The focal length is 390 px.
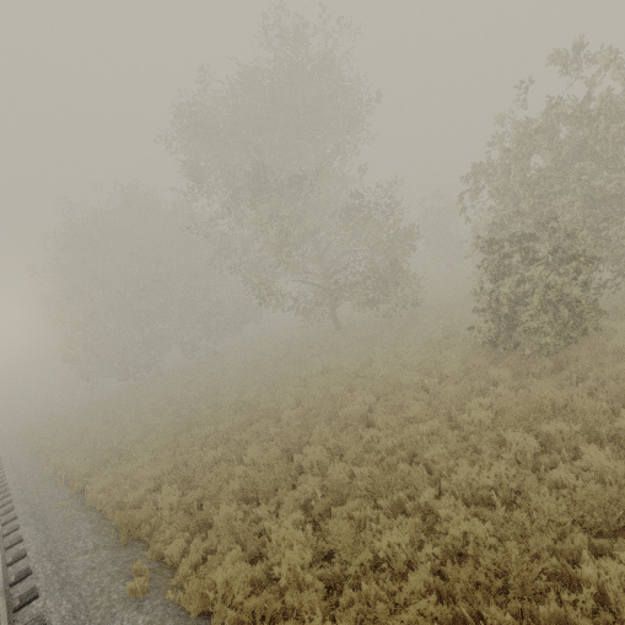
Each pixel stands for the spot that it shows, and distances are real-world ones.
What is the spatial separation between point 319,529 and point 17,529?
9151mm

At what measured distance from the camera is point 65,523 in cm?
978

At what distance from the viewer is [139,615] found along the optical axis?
5.46 metres

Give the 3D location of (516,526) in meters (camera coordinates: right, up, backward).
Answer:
(2.53, -2.68, -4.86)

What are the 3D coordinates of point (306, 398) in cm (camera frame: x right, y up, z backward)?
(-25, -312, -1389)

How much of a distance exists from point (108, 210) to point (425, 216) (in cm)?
2860

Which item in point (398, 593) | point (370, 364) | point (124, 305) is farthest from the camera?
point (124, 305)

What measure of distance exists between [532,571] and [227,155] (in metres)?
23.4

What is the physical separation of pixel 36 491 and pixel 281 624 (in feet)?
44.1

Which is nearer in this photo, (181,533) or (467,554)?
(467,554)

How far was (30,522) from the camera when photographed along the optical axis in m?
10.4

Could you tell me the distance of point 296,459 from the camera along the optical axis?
31.5 ft

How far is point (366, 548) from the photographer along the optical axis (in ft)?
17.9

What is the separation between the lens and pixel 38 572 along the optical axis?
7.39 m

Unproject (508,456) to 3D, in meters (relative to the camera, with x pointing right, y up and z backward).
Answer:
(3.27, -2.43, -6.61)

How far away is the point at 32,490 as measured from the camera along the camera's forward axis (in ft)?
45.7

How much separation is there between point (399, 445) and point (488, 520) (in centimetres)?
326

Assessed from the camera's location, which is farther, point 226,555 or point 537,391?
point 537,391

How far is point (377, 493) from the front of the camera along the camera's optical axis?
6.95 m

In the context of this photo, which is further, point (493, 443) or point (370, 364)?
point (370, 364)

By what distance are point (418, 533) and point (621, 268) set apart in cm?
1043

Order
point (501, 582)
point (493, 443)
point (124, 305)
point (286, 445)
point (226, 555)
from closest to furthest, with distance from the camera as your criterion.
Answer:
point (501, 582), point (226, 555), point (493, 443), point (286, 445), point (124, 305)
